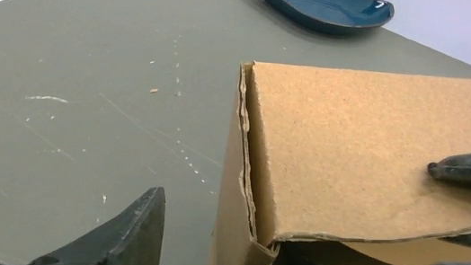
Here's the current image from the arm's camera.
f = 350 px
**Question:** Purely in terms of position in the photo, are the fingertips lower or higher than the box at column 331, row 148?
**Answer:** lower

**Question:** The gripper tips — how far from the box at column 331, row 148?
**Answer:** about 0.074 m

